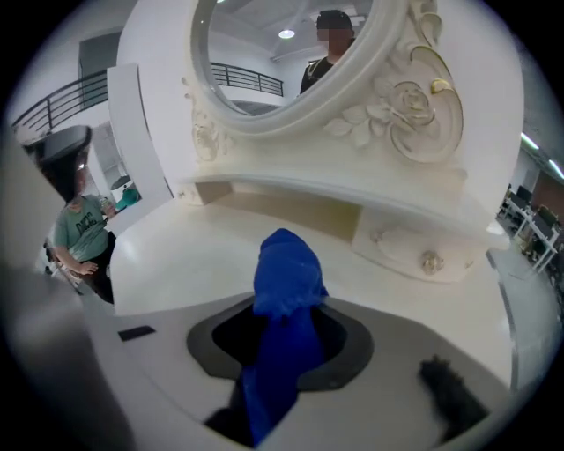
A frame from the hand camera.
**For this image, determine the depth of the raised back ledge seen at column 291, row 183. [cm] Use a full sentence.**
From the lens, the raised back ledge seen at column 291, row 183 is about 14.8 centimeters away.

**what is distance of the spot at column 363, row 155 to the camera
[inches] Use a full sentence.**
In camera coordinates, the spot at column 363, row 155 has a depth of 7.1 inches.

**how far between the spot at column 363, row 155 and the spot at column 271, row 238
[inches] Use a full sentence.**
As the crow flies, the spot at column 363, row 155 to the spot at column 271, row 238 is 7.9 inches.

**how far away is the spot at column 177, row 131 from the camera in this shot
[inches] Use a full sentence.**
From where the picture was taken, the spot at column 177, row 131 is about 18.0 inches away.

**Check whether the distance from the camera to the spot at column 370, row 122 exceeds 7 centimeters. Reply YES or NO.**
YES

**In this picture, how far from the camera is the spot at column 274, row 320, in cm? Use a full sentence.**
The spot at column 274, row 320 appears at a camera distance of 7.2 centimeters.

